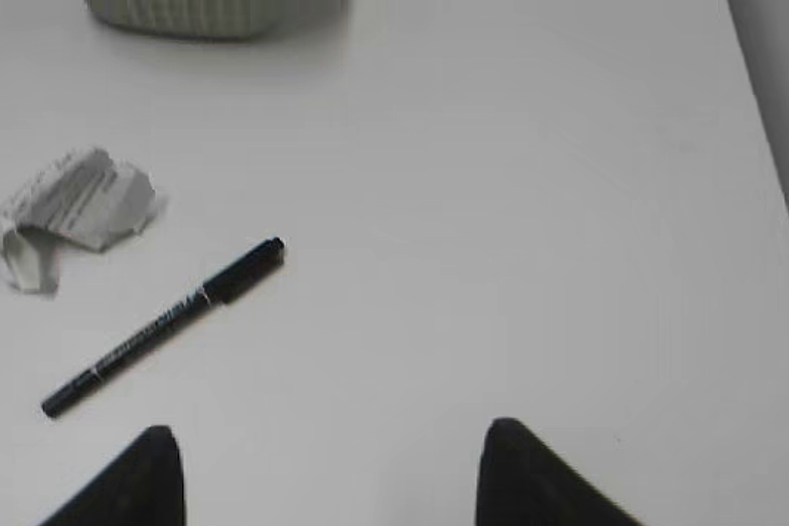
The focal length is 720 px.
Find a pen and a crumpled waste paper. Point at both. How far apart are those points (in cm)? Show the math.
Pen: at (165, 328), depth: about 34.8 cm
Crumpled waste paper: at (67, 205), depth: about 35.1 cm
Gap in the image plane: about 7.6 cm
Depth gap = 35.1 - 34.8 = 0.3 cm
Total distance = sqrt(gap in the image plane^2 + depth gap^2) = sqrt(7.6^2 + 0.3^2) = 7.6 cm
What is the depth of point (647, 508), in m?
0.336
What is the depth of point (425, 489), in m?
0.332
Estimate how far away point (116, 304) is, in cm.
35.9
